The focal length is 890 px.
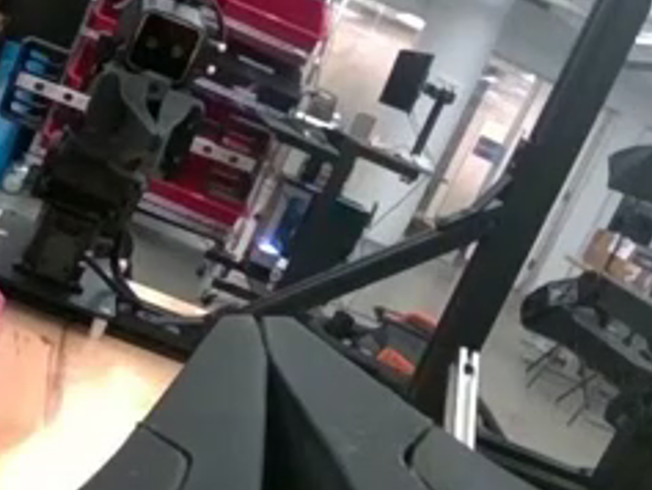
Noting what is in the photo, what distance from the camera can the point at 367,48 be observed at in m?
4.930

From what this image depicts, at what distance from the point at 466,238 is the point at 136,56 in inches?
14.02

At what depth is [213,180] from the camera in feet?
15.609

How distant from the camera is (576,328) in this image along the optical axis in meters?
0.931

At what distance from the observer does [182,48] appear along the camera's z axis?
0.619 metres

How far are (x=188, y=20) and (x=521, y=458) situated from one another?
570 mm

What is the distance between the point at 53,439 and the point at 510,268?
17.98 inches

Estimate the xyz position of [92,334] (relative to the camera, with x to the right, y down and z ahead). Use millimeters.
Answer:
(-208, 79, 770)

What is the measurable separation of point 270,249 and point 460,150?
1208 mm

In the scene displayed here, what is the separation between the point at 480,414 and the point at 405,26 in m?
4.345

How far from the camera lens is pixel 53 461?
21.27 inches

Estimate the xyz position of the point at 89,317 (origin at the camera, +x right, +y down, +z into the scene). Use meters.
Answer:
(-0.211, 0.065, 0.775)

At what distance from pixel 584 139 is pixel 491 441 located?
0.977 ft

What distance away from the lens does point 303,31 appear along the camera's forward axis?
502.6 centimetres

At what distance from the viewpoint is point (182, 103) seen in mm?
613

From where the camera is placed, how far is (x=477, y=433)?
2.801ft

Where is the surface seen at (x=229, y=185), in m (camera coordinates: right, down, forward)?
(-0.528, -0.319, 4.764)

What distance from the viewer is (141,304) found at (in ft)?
2.677
